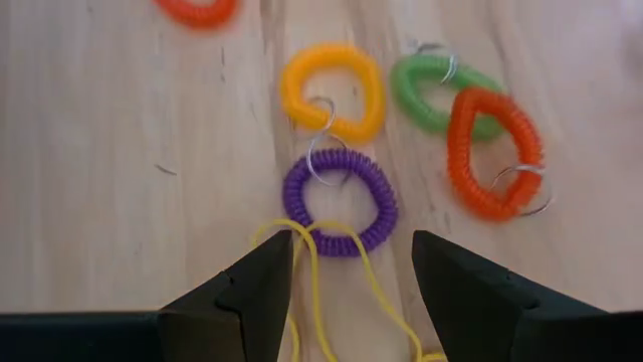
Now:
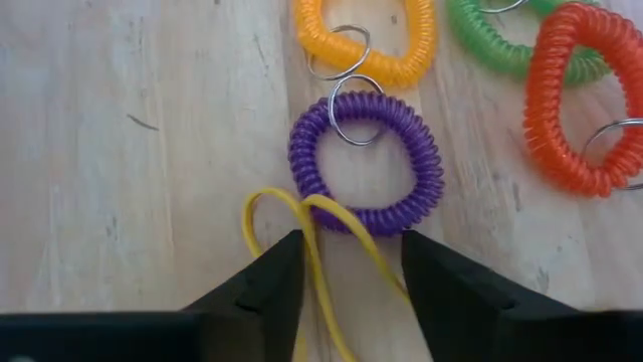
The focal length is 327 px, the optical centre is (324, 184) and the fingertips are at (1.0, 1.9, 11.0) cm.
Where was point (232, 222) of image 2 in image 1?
[237, 246]
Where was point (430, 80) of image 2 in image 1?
[381, 138]
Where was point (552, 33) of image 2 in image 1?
[461, 107]
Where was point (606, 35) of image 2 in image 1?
[497, 108]
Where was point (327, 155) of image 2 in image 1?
[309, 193]
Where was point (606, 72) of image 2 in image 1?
[503, 132]
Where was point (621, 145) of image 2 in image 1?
[516, 184]
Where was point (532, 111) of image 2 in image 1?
[452, 160]
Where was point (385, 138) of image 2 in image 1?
[350, 180]
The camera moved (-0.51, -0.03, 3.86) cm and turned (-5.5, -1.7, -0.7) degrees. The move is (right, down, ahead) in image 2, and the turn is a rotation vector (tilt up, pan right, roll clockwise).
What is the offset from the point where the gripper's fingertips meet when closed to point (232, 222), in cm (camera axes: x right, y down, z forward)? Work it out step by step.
Match in image 1: (237, 246)
Lens distortion: small, but there's too little parallax to triangulate reliably
Depth ≈ 11.6 cm
Right of the camera = (x − centre x) × depth / focal length = (232 − 324) × 11.6 / 327 = -3.3 cm
Down from the camera = (y − centre y) × depth / focal length = (222 − 184) × 11.6 / 327 = 1.3 cm
Offset = (right, down, depth) − fingertips = (-3.3, 1.3, 11.6) − (1.0, 1.9, 11.0) = (-4.3, -0.6, 0.6) cm
Would closing now pinch that exact spot? maybe
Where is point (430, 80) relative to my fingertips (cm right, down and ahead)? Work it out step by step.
Match in image 1: (381, 138)
Lens distortion: small
Without the rotation = (381, 138) rotated by (5.5, 1.7, 0.7) degrees = (393, 106)
Disparity in x = 393 − 430 = -37 px
Pixels from centre = 393 − 324 = 69 px
Depth = (focal length × move right − pixels from centre × move ahead) / disparity = (327 × (-0.51) − 69 × 3.86) / (-37) = (-166.77 − 266.34) / (-37) = -433.11 / (-37) = 11.7 cm
Right of the camera = (x − centre x) × depth / focal length = (430 − 324) × 11.7 / 327 = 3.8 cm
Down from the camera = (y − centre y) × depth / focal length = (80 − 184) × 11.7 / 327 = -3.7 cm
Offset = (right, down, depth) − fingertips = (3.8, -3.7, 11.7) − (1.0, 1.9, 11.0) = (2.8, -5.6, 0.7) cm
Would closing now pinch that exact spot? no
